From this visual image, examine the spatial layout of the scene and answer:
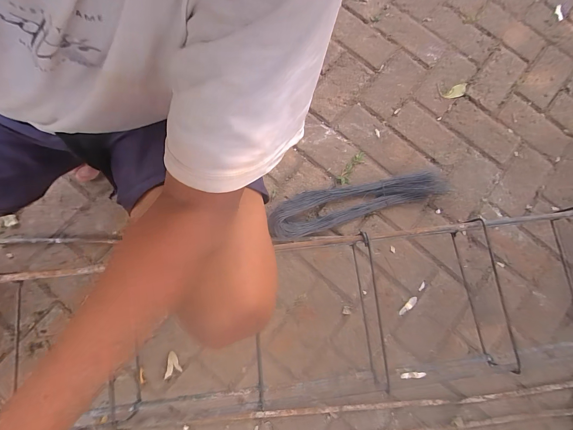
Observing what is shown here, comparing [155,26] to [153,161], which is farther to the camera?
[153,161]

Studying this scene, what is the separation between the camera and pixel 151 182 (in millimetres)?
345

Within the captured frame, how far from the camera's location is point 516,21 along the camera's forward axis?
29.39 inches

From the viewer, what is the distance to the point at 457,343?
2.126 feet

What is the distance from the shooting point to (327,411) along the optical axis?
612 millimetres

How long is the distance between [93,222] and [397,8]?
0.948 metres

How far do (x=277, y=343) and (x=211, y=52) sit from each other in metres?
0.610

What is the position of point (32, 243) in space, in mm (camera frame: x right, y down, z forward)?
(-585, 65, 663)

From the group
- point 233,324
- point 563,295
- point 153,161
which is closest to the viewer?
point 233,324

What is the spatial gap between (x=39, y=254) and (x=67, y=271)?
0.296 m

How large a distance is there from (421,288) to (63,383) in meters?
0.667

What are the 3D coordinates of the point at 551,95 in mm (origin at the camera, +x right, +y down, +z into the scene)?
(645, -290, 700)

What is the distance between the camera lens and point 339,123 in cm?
74.2

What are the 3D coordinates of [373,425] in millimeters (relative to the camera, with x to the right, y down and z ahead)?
(188, 451, 617)

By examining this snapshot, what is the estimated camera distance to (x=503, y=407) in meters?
0.622

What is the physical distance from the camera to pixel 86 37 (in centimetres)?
19.8

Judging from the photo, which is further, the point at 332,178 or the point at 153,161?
the point at 332,178

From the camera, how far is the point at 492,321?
65.5 centimetres

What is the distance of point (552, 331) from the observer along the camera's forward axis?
0.642 meters

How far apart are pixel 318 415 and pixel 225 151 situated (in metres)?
0.627

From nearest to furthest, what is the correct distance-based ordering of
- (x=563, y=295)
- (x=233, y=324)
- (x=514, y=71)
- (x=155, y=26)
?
(x=155, y=26), (x=233, y=324), (x=563, y=295), (x=514, y=71)

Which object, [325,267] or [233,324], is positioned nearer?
[233,324]

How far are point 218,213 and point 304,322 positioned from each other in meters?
0.474
